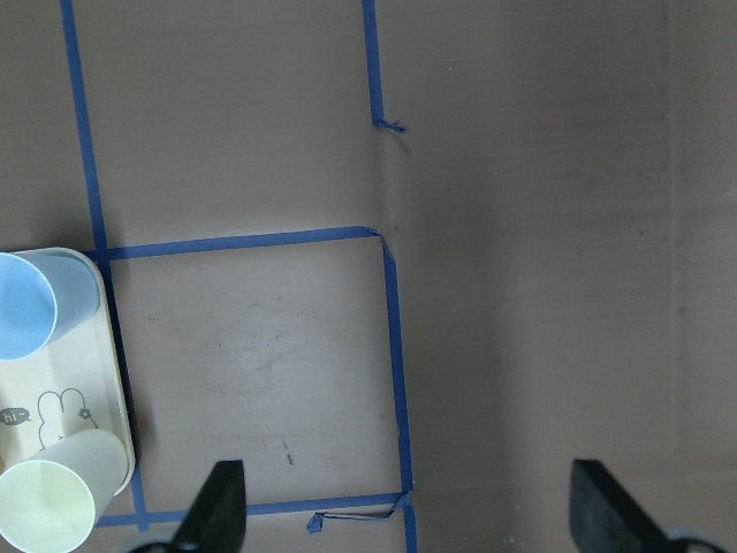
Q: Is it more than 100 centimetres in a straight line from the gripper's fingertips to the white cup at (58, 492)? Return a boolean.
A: false
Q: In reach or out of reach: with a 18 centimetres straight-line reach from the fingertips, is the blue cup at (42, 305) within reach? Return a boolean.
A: false
